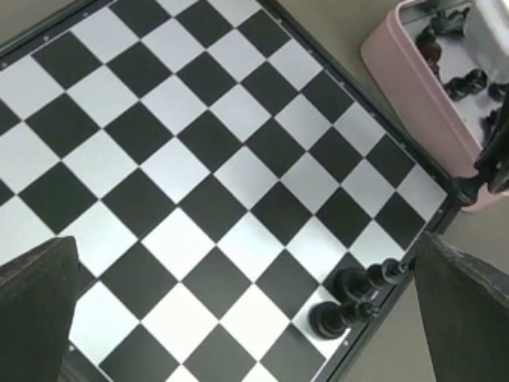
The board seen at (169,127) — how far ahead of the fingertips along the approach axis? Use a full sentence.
Projected onto the approach axis, the distance from the fingertips to the board seen at (169,127) comes to 21.0 centimeters.
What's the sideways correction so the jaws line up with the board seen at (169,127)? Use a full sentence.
Relative to the jaws, the side-to-side position of the board seen at (169,127) is 5.2 centimeters to the left.
